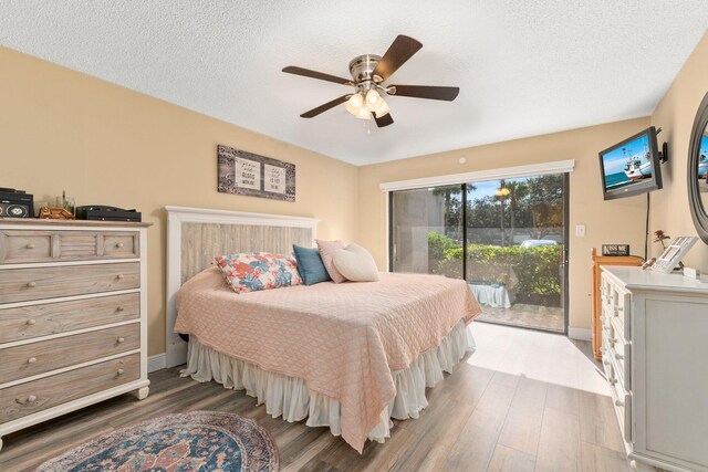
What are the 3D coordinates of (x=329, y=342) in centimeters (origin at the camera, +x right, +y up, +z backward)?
(-14, -58, -169)

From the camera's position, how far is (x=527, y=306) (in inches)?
151

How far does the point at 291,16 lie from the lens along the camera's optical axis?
1.71 meters

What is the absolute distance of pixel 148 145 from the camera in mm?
2645

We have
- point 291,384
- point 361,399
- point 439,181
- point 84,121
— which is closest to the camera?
point 361,399

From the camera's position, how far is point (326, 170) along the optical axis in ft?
14.8

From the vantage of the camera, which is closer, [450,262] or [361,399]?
[361,399]

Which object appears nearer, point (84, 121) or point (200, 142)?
point (84, 121)

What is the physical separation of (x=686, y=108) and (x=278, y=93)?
3.02m

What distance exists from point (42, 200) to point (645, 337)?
12.0 ft

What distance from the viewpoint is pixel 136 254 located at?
7.09 ft

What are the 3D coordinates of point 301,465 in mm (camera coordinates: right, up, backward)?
(-259, -1135, -1525)

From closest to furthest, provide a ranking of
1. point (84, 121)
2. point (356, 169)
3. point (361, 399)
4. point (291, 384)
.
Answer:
point (361, 399) → point (291, 384) → point (84, 121) → point (356, 169)

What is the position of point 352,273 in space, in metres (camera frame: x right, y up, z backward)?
(-0.02, -0.36, -2.98)

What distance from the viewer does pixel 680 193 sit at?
2.27 meters

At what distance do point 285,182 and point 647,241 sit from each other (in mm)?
3920

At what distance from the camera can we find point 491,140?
386 centimetres

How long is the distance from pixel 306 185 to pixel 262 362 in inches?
104

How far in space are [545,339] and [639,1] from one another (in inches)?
119

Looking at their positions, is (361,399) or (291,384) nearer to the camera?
(361,399)

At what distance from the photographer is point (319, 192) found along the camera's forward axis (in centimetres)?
437

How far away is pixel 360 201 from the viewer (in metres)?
5.18

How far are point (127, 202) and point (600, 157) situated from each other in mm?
4293
